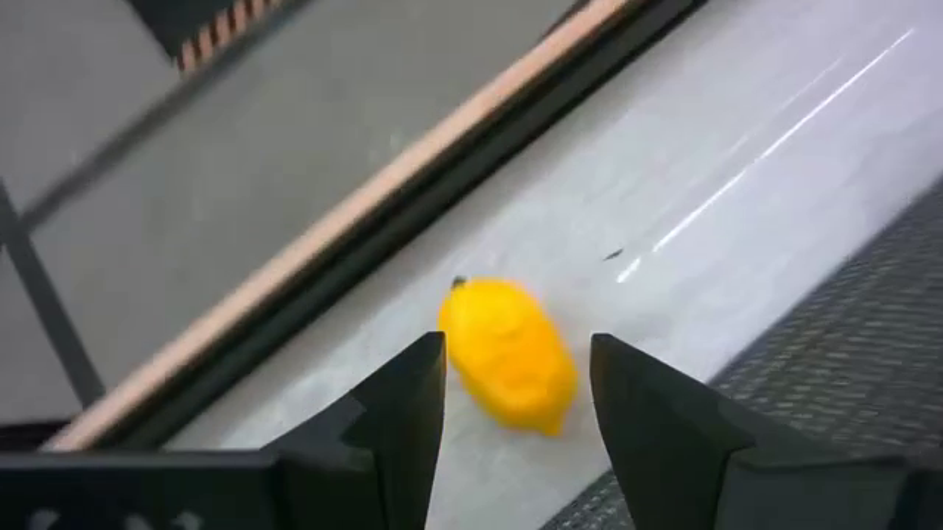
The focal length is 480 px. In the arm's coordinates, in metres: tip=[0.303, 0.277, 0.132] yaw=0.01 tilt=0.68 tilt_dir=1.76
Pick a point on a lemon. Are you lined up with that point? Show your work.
Lemon: at (506, 348)
Going straight down, the gripper lands at: (533, 383)
Gap right in the image: about -0.010 m
Gap up in the image: about 0.013 m
Image right, in the arm's axes = (cos(yaw), sin(yaw)) = (cos(0.01), sin(0.01)) = (1.000, 0.010)
Image up, in the arm's axes = (-sin(yaw), cos(yaw)) = (-0.010, 1.000)
Move = gap right * image right + gap up * image up = -0.010 * (1.000, 0.010) + 0.013 * (-0.010, 1.000) = (-0.010, 0.013) m
Target = tip + move = (0.303, 0.277) + (-0.010, 0.013) = (0.293, 0.290) m
Length of the move = sqrt((-0.010)^2 + 0.013^2) = 0.016 m
Lined up (within 0.02 m)? 0.016 < 0.02, so yes
